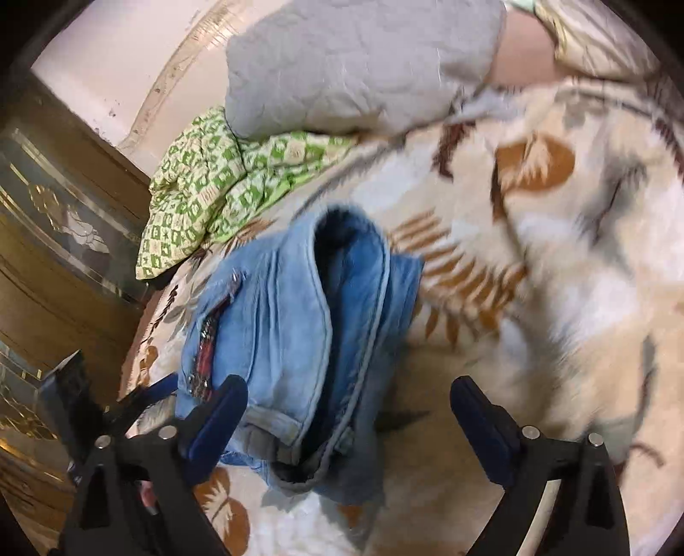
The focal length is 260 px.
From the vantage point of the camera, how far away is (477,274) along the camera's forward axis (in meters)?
0.171

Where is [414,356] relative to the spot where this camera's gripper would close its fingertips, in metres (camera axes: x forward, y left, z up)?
(0.041, -0.045, -0.001)

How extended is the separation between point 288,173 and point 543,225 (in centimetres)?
43.2

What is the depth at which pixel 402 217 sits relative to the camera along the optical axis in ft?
0.814

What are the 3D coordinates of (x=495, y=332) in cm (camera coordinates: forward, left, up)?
(14.3, -9.2, -1.9)

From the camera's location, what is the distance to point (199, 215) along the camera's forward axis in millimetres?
456

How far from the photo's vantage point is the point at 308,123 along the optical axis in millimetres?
363

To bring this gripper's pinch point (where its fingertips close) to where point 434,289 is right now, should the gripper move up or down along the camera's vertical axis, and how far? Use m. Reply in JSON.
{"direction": "up", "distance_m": 0.045}

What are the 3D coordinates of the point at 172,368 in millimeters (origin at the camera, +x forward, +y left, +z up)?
(341, 275, -106)

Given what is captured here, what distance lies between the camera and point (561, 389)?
0.258 feet

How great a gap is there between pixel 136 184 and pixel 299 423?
1.335 meters

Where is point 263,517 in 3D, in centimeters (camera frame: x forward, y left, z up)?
(15.4, 6.8, -17.9)

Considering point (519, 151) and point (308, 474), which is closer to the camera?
point (308, 474)

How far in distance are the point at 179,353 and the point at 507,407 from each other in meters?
0.425

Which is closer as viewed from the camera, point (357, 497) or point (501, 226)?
point (357, 497)

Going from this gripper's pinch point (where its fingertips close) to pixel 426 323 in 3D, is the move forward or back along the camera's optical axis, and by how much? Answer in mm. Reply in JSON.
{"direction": "forward", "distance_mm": 49}

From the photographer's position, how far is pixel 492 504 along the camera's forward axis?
0.094 m

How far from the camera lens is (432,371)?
0.159 m

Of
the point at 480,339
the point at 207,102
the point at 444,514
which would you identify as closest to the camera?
the point at 444,514

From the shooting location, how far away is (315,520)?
0.451 ft

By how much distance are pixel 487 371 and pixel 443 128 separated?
0.310 m

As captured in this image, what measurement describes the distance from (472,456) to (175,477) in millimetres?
142

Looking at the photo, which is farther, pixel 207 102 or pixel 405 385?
pixel 207 102

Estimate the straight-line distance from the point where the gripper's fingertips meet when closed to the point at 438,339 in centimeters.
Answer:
7.2

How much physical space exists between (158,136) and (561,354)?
1.367 meters

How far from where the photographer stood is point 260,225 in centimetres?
42.4

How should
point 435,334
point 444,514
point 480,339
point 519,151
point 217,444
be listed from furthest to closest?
point 519,151 → point 435,334 → point 480,339 → point 444,514 → point 217,444
